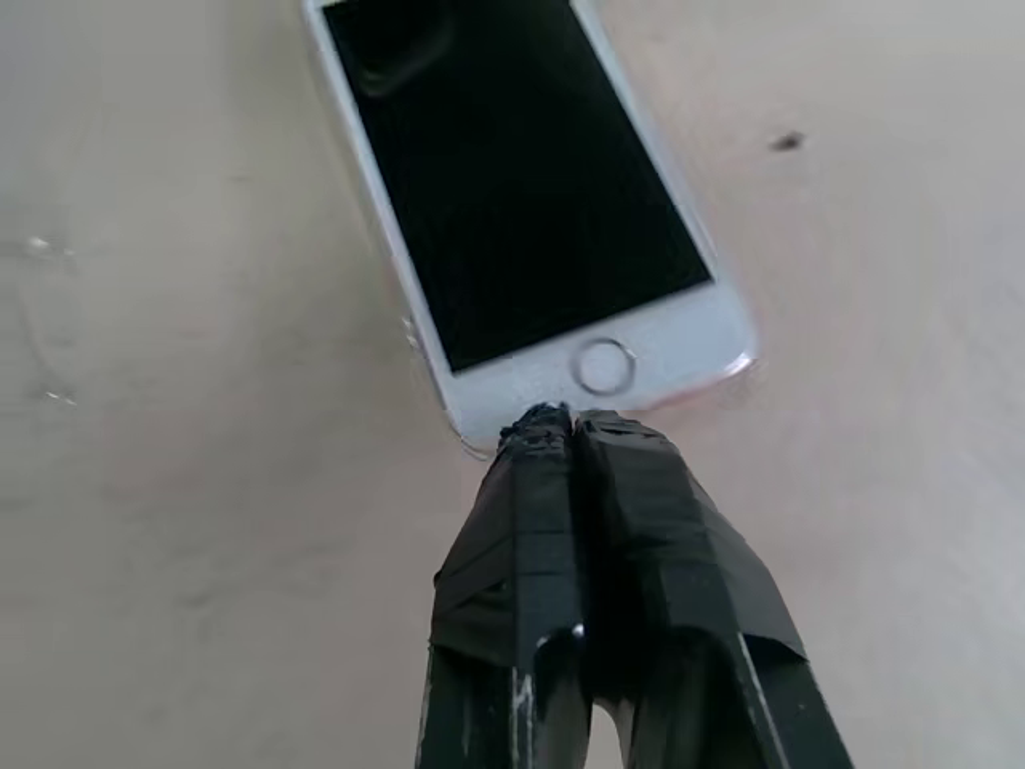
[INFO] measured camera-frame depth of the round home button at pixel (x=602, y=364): 4.7 inches.
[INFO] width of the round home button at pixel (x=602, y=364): 0.5 inches.
